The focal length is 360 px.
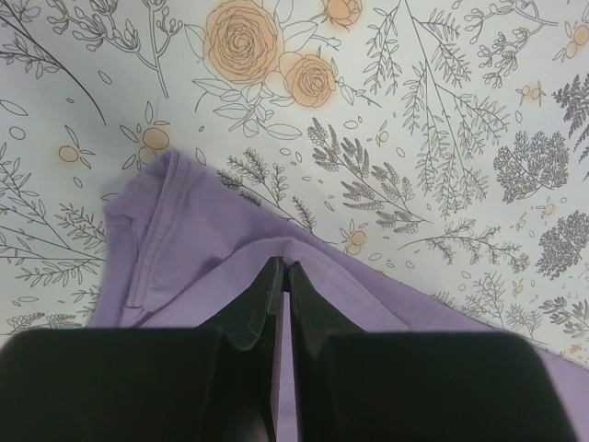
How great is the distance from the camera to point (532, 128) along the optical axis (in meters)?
0.246

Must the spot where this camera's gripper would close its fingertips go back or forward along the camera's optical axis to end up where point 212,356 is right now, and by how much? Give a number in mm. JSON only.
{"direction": "back", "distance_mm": 117}

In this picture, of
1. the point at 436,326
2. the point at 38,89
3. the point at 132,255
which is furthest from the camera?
the point at 436,326

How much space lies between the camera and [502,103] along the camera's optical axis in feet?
0.762

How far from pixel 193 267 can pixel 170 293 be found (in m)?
0.020

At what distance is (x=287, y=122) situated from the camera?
0.200 metres

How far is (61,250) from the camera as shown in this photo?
0.632 ft

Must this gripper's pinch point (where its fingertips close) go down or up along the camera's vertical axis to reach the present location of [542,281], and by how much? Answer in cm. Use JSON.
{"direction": "down", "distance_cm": 3.1}

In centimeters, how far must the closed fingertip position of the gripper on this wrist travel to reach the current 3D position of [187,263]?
7.8

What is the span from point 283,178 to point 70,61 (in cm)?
11.8

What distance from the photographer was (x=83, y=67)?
165mm

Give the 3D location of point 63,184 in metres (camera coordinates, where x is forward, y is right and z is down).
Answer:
(0.181, -0.114, -0.020)

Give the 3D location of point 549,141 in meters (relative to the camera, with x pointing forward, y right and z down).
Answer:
(0.254, 0.187, -0.059)

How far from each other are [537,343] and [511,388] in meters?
0.394

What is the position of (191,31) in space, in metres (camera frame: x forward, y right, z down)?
(0.171, -0.046, -0.092)

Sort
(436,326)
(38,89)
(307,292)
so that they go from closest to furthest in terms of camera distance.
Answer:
(307,292) < (38,89) < (436,326)

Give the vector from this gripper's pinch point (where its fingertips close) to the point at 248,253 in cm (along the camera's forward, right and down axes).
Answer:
(6.1, -2.1, -0.1)

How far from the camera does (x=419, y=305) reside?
0.888 ft

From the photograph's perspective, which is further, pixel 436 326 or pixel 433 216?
pixel 436 326

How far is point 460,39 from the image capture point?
208 mm

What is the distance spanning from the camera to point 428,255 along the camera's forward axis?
263mm

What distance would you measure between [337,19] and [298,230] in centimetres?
11.9

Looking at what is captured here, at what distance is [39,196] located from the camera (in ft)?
0.591

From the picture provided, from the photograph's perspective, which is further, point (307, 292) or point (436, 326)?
point (436, 326)

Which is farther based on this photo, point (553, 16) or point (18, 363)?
point (553, 16)

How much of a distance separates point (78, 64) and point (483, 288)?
1.027 ft
